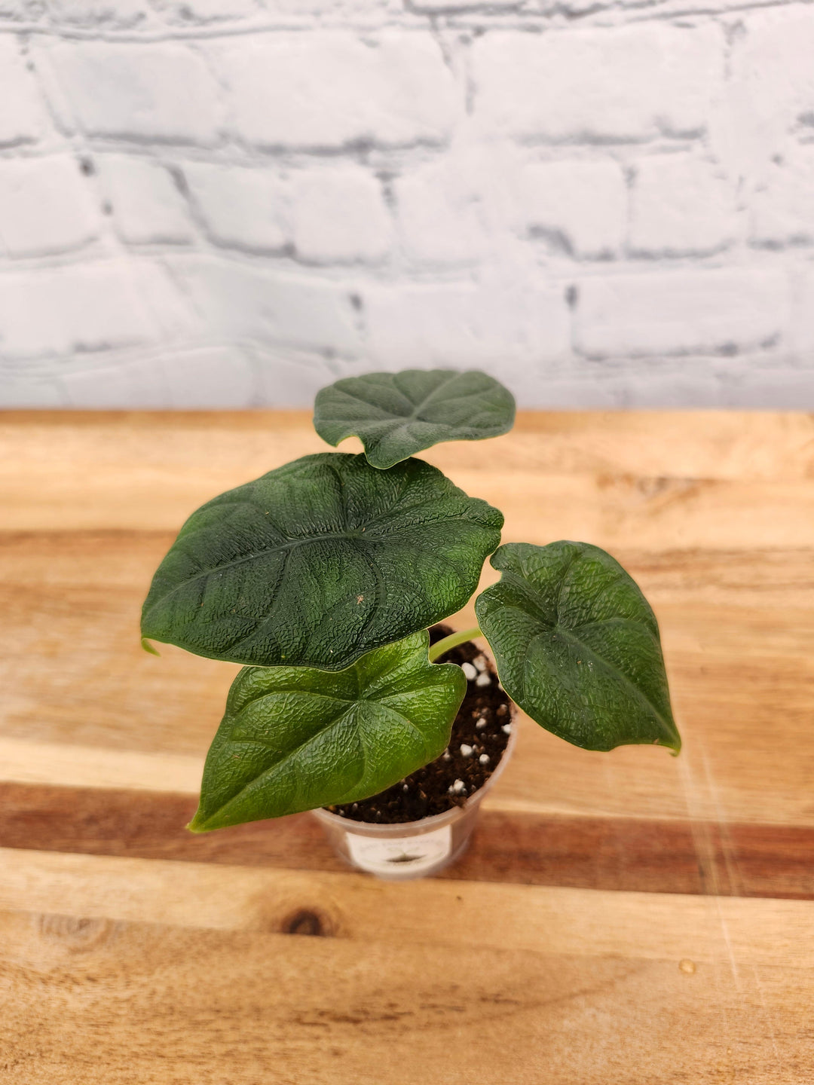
Between the potted plant located at (375, 618) and the pot rim located at (433, 818), the one more in the foreground is the potted plant.
Between the large leaf located at (320, 563) and the plastic nursery pot located at (409, 836), the one more in the foreground is the large leaf.
Between the surface at (677, 99) and the surface at (687, 782), the one more in the foreground is the surface at (687, 782).
The scene depth at the surface at (562, 119) is 48.9 cm.
The distance from the camera to the surface at (634, 469) is 50.9 cm.
